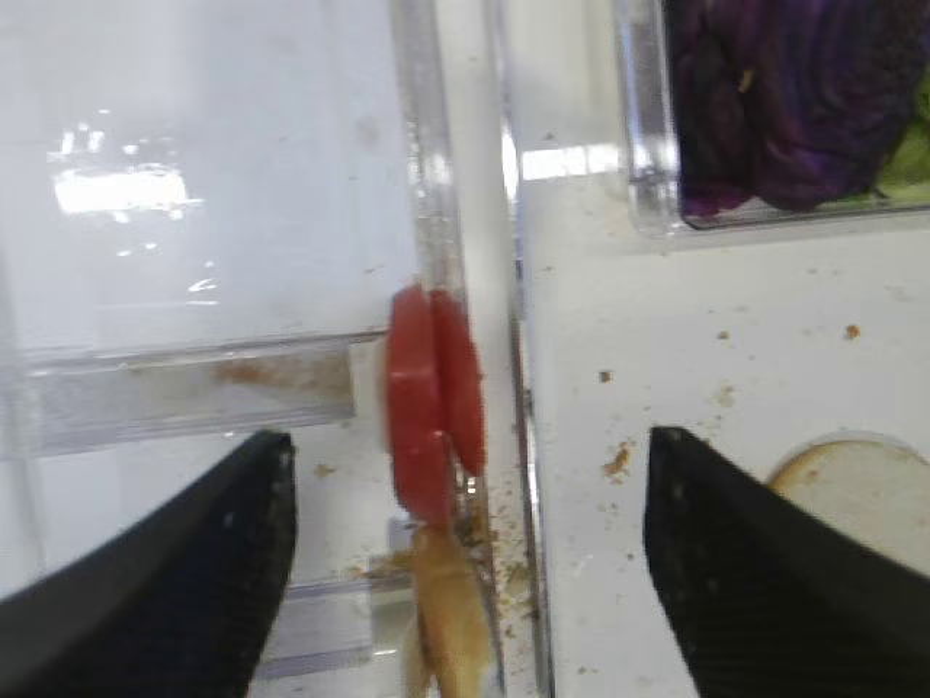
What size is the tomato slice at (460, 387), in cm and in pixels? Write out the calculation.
Real size ≈ 5.8 cm
Endpoints: (449, 294), (471, 473)
Size in the image = √((471 - 449)² + (473 - 294)²) = 180 px
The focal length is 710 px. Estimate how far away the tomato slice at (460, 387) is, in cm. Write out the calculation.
Depth = focal length × real size / size in the image = 710 × 5.8 / 180 = 22.9 cm
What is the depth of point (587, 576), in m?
0.302
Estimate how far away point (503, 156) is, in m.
0.285
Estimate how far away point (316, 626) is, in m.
0.293
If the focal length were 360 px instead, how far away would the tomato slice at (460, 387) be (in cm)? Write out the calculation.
Depth = focal length × real size / size in the image = 360 × 5.8 / 180 = 11.6 cm
